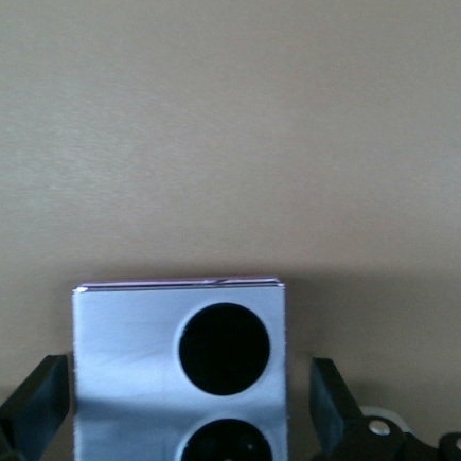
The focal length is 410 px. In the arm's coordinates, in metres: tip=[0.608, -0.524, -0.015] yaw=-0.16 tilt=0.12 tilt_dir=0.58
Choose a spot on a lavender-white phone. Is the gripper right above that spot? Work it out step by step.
Lavender-white phone: at (177, 371)
Going straight down, the gripper lands at: (190, 366)
Offset right in the picture ≈ -0.005 m
Offset up in the picture ≈ 0.011 m
Picture right, in the arm's axes = (cos(yaw), sin(yaw)) = (cos(-0.16), sin(-0.16)) = (0.987, -0.159)
Picture up, in the arm's axes = (-sin(yaw), cos(yaw)) = (0.159, 0.987)
Move = offset right × picture right + offset up × picture up = -0.005 × (0.987, -0.159) + 0.011 × (0.159, 0.987) = (-0.003, 0.012) m
Goal = tip + move = (0.608, -0.524) + (-0.003, 0.012) = (0.605, -0.512) m
Distance to move = √((-0.003)² + 0.012²) = 0.012 m
Lined up (within 0.02 m)? 0.012 < 0.02, so yes
